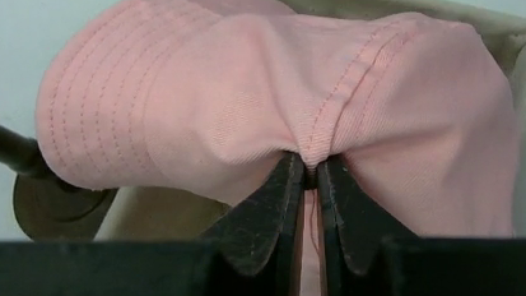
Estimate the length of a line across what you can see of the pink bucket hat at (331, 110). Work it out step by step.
True size ≈ 17.0 cm
Edges: (48, 71), (518, 137)
Size in the image = sqrt((518 - 48)^2 + (137 - 71)^2) = 475 px
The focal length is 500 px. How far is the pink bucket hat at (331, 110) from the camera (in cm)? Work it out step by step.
Distance = focal length * true size / size in the image = 500 * 17.0 / 475 = 17.9 cm
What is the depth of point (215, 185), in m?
0.16
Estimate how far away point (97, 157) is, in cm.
18.3
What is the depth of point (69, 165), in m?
0.19
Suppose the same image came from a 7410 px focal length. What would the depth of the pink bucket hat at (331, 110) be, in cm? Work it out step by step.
Distance = focal length * true size / size in the image = 7410 * 17.0 / 475 = 265.2 cm
